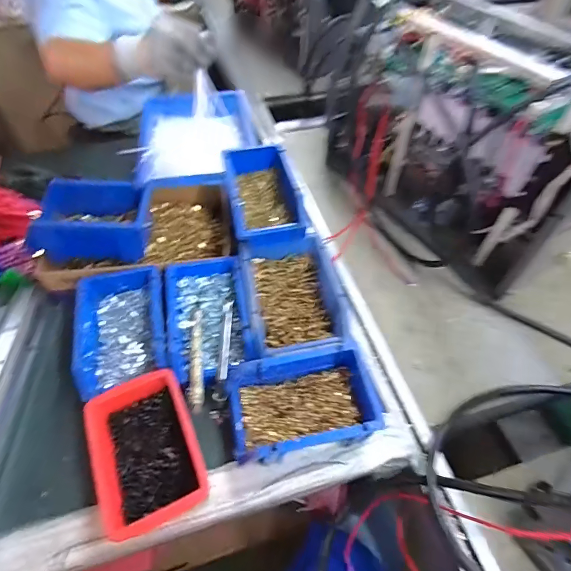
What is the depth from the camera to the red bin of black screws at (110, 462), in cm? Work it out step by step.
Opposite edges: (119, 385), (162, 524)
Real size across the line of sight ≈ 15.8 cm
Size in pixels = √((162 − 119)² + (524 − 385)²) = 145 px
Focal length ≈ 370 px
Distance from the camera = focal length × real size ÷ size in pixels = 370 × 15.8 ÷ 145 = 40.3 cm
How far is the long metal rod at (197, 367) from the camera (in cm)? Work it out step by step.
Opposite edges: (196, 308), (196, 413)
Real size across the line of sight ≈ 12.9 cm
Size in pixels = 413 − 308 = 105 px
Distance from the camera = focal length × real size ÷ size in pixels = 370 × 12.9 ÷ 105 = 45.5 cm
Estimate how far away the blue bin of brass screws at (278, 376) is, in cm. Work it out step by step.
Opposite edges: (231, 422), (375, 386)
Real size across the line of sight ≈ 17.2 cm
Size in pixels = √((375 − 231)² + (422 − 386)²) = 148 px
Distance from the camera = focal length × real size ÷ size in pixels = 370 × 17.2 ÷ 148 = 43.0 cm
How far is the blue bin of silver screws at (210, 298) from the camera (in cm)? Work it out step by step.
Opposite edges: (206, 259), (206, 384)
Real size across the line of sight ≈ 16.3 cm
Size in pixels = 384 − 259 = 125 px
Distance from the camera = focal length × real size ÷ size in pixels = 370 × 16.3 ÷ 125 = 48.2 cm
